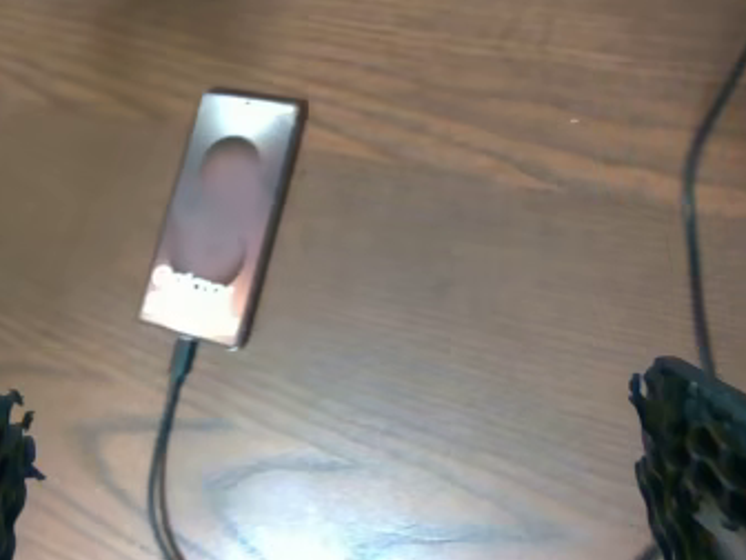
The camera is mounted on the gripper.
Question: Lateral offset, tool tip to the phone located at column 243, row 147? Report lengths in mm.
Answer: left: 42 millimetres

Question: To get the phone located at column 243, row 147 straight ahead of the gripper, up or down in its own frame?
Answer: down

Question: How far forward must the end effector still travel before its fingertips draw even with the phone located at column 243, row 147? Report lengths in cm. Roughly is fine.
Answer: about 37 centimetres

